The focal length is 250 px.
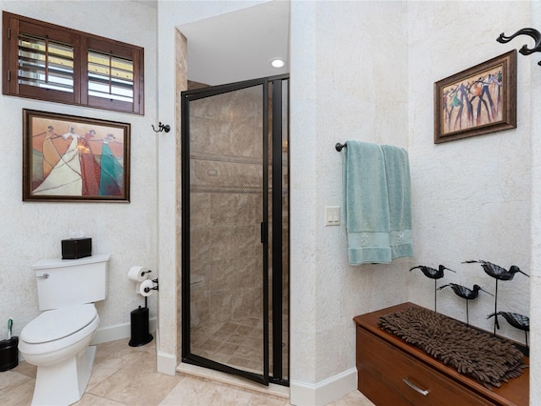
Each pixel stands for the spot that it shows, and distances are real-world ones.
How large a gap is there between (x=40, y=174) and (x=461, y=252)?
3026 millimetres

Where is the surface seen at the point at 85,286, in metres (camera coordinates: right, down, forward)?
(-1.41, 0.64, 1.96)

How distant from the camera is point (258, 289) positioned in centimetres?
170

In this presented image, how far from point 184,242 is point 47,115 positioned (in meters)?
1.47

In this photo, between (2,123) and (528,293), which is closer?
(528,293)

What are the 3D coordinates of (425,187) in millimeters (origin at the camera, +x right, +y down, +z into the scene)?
(1069, -109, 1729)

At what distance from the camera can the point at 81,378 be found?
5.37 feet

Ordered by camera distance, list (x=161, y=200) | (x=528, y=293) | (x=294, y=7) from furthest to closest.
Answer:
(x=161, y=200) → (x=294, y=7) → (x=528, y=293)

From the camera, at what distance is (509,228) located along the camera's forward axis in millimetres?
1342

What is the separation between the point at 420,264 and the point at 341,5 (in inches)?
69.6

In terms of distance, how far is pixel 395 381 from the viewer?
53.6 inches

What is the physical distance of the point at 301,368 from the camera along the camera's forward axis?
4.91ft

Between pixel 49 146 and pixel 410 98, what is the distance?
2750 millimetres

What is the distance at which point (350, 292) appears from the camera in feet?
5.22

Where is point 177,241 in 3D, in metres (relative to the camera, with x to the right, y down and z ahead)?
(-0.65, 0.27, 1.79)

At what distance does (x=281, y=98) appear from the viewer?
1.57 meters

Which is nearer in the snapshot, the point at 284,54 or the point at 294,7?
the point at 294,7

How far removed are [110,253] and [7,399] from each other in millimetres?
1015

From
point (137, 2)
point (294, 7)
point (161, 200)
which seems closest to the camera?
point (294, 7)

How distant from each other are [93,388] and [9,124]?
1958 mm

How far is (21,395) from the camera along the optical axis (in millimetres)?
1591

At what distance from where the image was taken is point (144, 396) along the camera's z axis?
5.14ft
